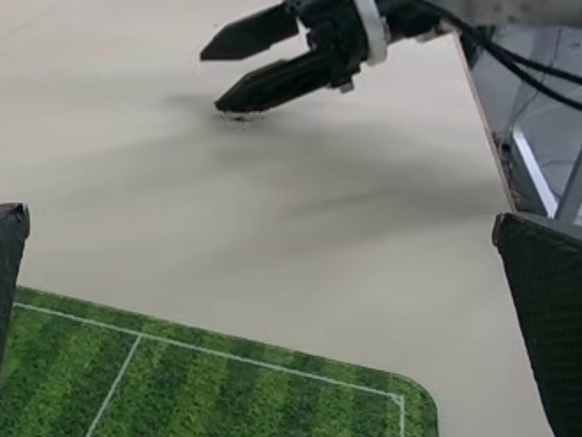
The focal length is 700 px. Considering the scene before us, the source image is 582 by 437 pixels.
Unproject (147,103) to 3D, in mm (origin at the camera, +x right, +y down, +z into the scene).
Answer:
(-104, -84, 494)

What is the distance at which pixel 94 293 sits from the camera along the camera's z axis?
0.302 metres

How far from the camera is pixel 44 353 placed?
0.264 m

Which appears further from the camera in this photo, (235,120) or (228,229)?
(235,120)

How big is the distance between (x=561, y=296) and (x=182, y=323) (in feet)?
0.727

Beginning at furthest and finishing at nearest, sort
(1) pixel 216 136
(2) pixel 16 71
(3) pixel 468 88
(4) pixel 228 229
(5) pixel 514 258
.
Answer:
1. (3) pixel 468 88
2. (2) pixel 16 71
3. (1) pixel 216 136
4. (4) pixel 228 229
5. (5) pixel 514 258

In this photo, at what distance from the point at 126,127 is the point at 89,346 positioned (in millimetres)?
216

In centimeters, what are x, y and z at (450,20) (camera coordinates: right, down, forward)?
(9.5, -12.0, 42.7)

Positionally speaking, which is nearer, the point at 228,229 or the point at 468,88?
the point at 228,229

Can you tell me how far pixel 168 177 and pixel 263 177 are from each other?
2.24 inches

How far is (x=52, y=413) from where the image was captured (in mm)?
240

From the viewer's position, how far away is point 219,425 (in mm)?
249

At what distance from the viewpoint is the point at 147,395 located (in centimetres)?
25.4

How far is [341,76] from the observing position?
0.447m

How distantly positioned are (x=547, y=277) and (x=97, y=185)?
12.70 inches

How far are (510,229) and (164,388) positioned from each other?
0.184m

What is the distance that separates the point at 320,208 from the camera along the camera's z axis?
15.46 inches

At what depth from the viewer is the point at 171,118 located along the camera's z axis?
0.474 metres

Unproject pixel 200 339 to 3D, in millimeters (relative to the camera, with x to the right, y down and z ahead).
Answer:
(-38, 49, 284)

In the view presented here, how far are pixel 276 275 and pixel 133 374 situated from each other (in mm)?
93

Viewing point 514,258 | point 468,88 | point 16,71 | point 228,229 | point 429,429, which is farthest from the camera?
point 468,88

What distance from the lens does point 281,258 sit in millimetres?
346

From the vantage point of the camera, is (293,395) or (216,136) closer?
(293,395)
